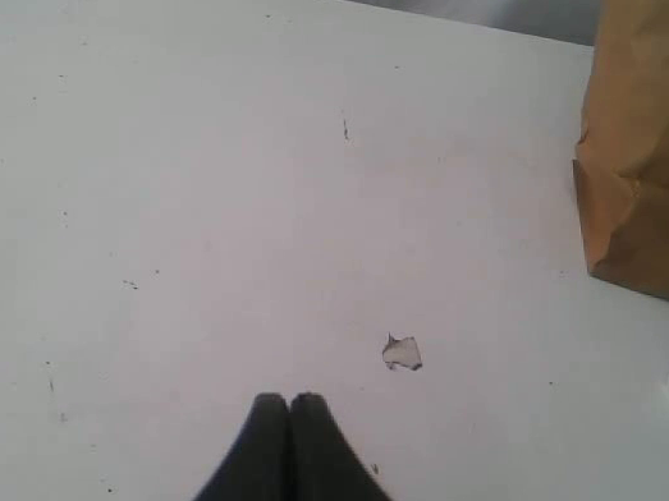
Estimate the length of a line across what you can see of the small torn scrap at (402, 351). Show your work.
Physical span ≈ 2.0 cm
Endpoints: (381, 351), (418, 351)
Apparent span = 418 - 381 = 37 px
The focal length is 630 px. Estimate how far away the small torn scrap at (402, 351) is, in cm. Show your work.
Depth = focal length * physical span / apparent span = 630 * 2.0 / 37 = 34.1 cm
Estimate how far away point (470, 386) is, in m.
0.31
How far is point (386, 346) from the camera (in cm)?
32.0
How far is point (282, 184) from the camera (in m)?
0.41
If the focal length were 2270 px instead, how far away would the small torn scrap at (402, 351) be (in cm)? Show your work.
Depth = focal length * physical span / apparent span = 2270 * 2.0 / 37 = 122.7 cm
